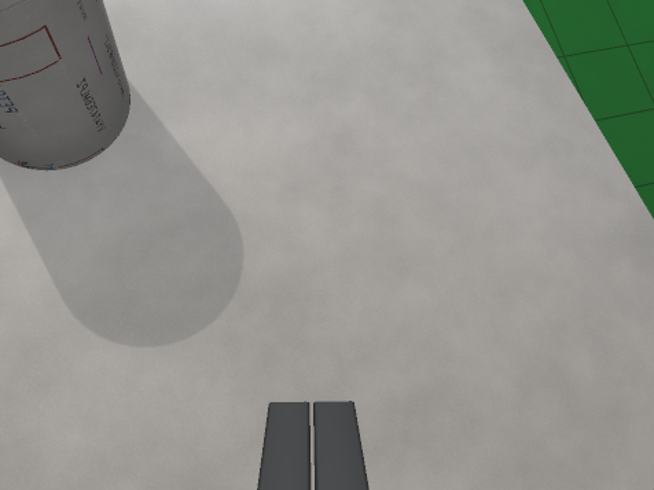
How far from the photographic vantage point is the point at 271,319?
25.9 centimetres

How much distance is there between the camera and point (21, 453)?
22.5 cm

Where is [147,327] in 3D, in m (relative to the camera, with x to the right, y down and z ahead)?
(-0.080, 0.037, 0.249)

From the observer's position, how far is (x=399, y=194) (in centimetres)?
28.9

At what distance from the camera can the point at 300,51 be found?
30.5 cm

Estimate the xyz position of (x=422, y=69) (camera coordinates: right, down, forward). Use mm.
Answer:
(51, -95, 314)

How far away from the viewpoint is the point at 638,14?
0.35 meters

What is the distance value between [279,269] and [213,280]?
3.1 cm

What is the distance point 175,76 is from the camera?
0.949ft

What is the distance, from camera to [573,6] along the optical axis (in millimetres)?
345

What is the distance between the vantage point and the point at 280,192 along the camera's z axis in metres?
0.28

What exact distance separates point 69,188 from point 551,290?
0.783 feet
